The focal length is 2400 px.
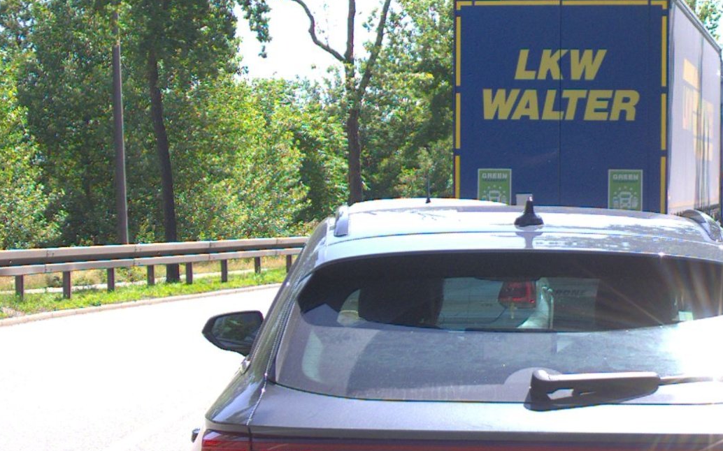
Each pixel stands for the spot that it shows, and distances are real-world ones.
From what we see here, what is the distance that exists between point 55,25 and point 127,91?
13.9m

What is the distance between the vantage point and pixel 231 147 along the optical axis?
53005 millimetres

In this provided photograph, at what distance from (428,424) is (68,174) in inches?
1921

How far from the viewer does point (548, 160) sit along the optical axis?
92.3 feet

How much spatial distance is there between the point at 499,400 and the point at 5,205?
44.7 metres

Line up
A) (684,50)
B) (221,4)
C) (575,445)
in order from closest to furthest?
(575,445), (684,50), (221,4)

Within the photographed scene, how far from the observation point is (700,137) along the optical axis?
29.7 meters

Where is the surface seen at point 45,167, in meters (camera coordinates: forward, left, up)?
(49.26, 6.46, 1.19)

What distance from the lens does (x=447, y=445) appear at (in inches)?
194

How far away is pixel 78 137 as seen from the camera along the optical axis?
5226 cm

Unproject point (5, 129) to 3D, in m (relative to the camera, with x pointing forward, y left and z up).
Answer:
(48.30, 7.15, 1.92)

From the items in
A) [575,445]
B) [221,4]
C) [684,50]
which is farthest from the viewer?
[221,4]

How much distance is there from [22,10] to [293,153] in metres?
8.98

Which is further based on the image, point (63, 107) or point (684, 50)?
point (63, 107)

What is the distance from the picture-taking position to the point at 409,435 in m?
4.95

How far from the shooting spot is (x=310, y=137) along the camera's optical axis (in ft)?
201

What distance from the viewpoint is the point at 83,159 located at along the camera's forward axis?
168 ft

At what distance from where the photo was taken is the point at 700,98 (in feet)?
96.5

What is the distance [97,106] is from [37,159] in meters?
3.46

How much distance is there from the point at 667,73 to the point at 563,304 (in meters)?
22.8

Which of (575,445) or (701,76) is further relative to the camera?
(701,76)

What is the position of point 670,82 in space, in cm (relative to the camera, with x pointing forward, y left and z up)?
(2785, -360, 166)
